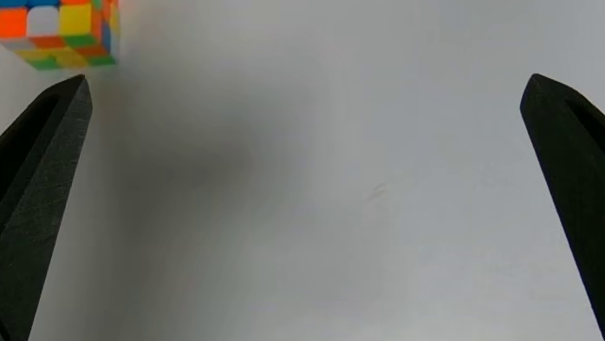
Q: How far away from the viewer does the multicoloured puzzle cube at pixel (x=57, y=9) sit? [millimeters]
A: 296 mm.
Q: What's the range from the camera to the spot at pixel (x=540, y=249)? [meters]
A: 0.349 m.
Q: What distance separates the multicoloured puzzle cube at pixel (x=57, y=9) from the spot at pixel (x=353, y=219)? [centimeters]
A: 21.0 cm.
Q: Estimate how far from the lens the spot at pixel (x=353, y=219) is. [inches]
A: 13.6 in.
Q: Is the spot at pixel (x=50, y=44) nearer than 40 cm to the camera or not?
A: Yes.
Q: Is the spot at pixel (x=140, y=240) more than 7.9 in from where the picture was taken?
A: Yes.
